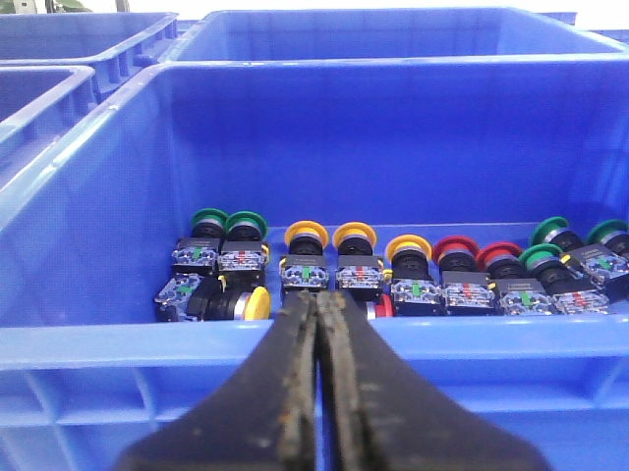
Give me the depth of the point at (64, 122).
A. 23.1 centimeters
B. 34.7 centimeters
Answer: B
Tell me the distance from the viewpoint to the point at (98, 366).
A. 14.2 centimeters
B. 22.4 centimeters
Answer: A
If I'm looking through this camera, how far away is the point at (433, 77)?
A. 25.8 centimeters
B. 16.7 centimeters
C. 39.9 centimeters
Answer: C
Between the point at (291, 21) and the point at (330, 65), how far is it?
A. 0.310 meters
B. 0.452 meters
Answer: A
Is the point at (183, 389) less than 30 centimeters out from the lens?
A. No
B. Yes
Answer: B
